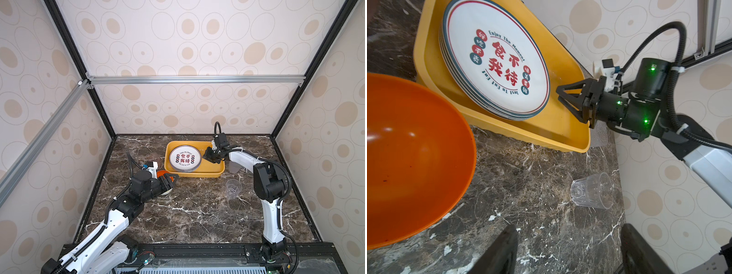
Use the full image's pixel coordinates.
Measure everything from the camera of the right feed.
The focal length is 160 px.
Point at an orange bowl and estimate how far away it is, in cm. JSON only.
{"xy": [399, 158], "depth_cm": 15.5}
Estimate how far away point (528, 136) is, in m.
0.257
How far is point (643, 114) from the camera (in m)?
0.302
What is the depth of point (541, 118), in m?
0.389
